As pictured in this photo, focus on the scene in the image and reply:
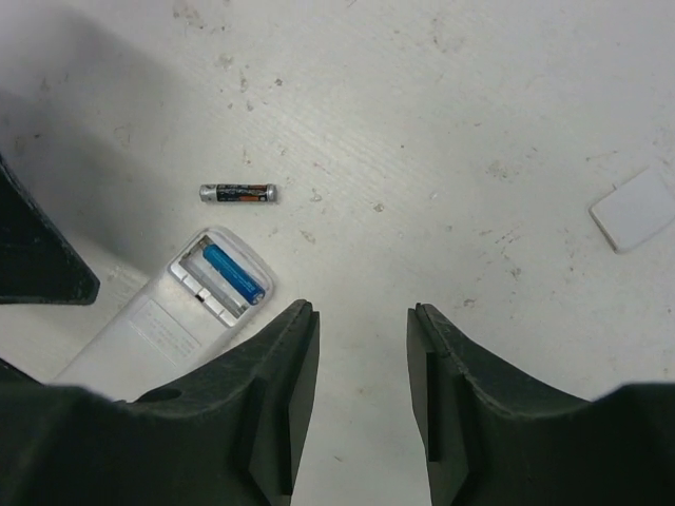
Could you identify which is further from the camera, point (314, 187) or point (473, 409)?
point (314, 187)

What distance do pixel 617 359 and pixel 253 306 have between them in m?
0.221

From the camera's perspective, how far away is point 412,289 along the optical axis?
0.884 feet

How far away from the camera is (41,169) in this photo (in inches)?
10.83

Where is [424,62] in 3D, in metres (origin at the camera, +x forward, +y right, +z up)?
(0.269, 0.052, 0.113)

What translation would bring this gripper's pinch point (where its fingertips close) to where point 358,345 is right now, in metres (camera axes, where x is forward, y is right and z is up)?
(0.121, 0.004, -0.036)

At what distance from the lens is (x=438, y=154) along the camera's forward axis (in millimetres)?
269

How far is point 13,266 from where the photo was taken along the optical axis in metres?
0.193

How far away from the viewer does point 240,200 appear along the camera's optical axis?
0.266 metres

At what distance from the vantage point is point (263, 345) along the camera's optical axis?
10.3cm

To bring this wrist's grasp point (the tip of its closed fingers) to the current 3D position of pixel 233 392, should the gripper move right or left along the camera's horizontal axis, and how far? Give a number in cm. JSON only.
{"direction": "left", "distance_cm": 2.5}

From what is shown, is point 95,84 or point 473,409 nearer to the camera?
point 473,409

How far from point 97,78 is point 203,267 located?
0.416ft

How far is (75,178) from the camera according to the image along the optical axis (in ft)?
0.900

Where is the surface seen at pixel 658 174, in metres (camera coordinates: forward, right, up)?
(0.265, 0.197, 0.048)

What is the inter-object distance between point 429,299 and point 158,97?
0.649 feet

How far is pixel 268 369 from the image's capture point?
0.088 meters

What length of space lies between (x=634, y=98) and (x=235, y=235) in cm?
25.5

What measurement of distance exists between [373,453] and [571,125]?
0.230 meters

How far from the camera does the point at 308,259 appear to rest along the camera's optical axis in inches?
10.67

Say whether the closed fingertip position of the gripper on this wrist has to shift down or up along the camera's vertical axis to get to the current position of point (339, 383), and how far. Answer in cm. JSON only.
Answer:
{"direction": "down", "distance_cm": 5.9}

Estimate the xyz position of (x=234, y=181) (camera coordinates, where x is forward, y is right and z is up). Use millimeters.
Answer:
(272, -59, 41)

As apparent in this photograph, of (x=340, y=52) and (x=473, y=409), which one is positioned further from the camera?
(x=340, y=52)

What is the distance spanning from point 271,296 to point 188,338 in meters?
0.050

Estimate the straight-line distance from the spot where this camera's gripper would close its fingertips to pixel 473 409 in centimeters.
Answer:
8.3
